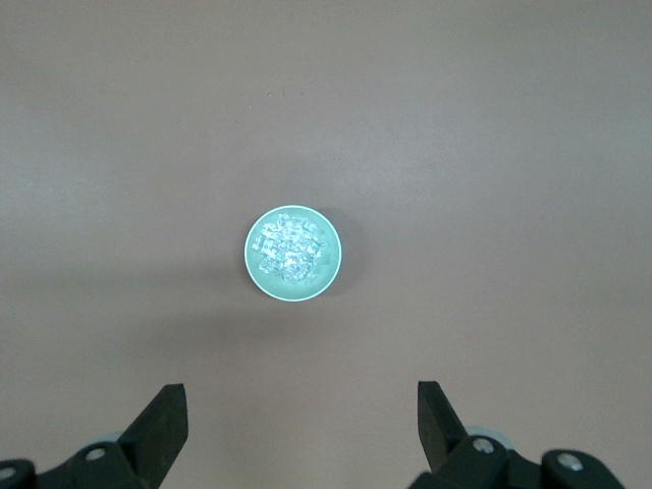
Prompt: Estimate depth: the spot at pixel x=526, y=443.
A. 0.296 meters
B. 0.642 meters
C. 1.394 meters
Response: B. 0.642 meters

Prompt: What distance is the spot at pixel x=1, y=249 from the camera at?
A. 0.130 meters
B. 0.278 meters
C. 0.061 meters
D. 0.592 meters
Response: D. 0.592 meters

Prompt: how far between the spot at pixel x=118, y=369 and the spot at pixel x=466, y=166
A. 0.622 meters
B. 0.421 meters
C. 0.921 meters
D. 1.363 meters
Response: A. 0.622 meters

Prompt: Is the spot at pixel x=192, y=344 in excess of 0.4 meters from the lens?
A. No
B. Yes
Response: B. Yes

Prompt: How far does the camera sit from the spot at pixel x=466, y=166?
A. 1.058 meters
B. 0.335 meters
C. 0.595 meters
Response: C. 0.595 meters

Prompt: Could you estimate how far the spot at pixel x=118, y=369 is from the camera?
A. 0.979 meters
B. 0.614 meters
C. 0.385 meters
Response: B. 0.614 meters

